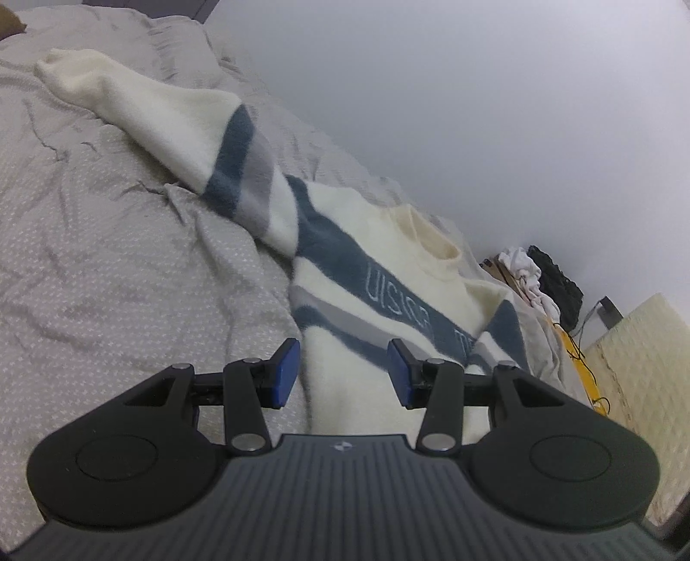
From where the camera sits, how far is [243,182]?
0.31 meters

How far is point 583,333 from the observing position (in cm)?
109.0

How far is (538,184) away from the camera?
109.2 centimetres

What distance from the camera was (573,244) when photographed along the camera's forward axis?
3.873ft

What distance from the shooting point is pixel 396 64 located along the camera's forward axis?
3.230 feet

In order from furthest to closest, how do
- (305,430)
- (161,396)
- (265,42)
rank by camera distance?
(265,42) > (305,430) > (161,396)

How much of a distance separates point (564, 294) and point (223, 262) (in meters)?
1.39

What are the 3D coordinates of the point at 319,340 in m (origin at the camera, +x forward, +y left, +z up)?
(0.243, 0.021, -0.054)

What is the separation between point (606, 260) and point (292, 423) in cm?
166.2

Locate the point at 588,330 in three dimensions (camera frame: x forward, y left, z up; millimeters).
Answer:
(1075, -1065, -264)

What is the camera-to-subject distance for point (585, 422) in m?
0.05

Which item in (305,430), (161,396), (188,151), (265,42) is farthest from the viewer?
(265,42)

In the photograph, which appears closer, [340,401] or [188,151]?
[340,401]

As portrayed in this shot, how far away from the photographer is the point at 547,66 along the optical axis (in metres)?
0.85

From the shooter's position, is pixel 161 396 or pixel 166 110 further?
pixel 166 110

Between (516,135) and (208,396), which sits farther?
(516,135)

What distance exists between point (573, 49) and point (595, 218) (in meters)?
0.75

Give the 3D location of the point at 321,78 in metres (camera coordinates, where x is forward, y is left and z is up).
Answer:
(1.049, 0.092, 0.728)

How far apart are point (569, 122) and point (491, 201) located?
0.50 m

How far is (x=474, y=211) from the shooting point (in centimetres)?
119.9

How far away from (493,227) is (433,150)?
0.41 m

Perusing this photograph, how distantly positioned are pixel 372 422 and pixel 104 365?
0.630ft

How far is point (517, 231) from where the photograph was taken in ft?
3.95
